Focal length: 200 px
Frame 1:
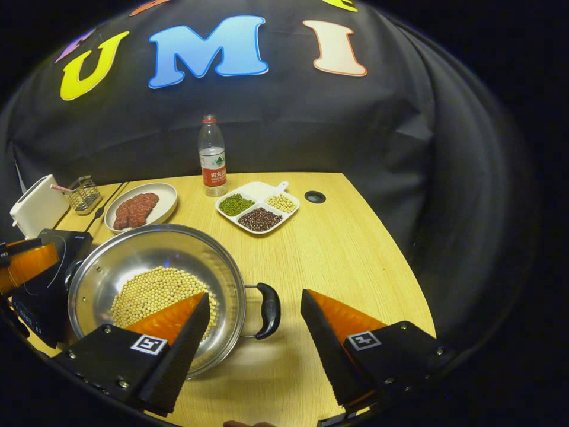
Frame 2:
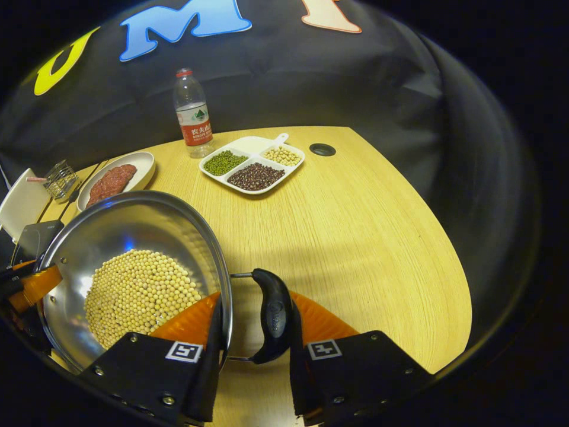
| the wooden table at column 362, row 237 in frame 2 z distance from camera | 0.222 m. |
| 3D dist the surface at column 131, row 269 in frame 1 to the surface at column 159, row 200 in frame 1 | 0.253 m. |
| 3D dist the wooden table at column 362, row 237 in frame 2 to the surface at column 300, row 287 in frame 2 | 0.105 m. |
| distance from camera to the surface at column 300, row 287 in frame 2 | 0.178 m. |
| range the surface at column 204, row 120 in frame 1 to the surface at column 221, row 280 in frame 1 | 0.371 m. |
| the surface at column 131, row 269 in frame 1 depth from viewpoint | 0.229 m. |
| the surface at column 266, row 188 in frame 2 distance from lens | 0.256 m. |
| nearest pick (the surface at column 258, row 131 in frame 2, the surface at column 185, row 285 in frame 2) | The surface at column 185, row 285 in frame 2. |
